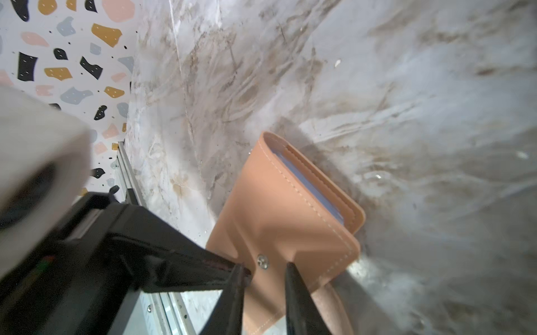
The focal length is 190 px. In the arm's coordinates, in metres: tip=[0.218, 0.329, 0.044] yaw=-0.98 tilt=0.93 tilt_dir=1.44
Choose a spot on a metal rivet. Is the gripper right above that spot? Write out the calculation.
Metal rivet: at (261, 258)
Going straight down, the gripper lands at: (280, 267)
Offset right in the image ~ -0.014 m
Offset up in the image ~ 0.001 m
Image right, in the arm's axes = (cos(yaw), sin(yaw)) = (cos(-0.98), sin(-0.98)) = (0.557, -0.830)
Image up, in the arm's axes = (-sin(yaw), cos(yaw)) = (0.830, 0.557)
Move = offset right * image right + offset up * image up = -0.014 * (0.557, -0.830) + 0.001 * (0.830, 0.557) = (-0.007, 0.012) m
New position = tip + move = (0.218, 0.329) + (-0.007, 0.012) = (0.211, 0.341) m
Length of the move = sqrt((-0.007)**2 + 0.012**2) = 0.014 m
Lined up (within 0.02 m)? 0.014 < 0.02, so yes
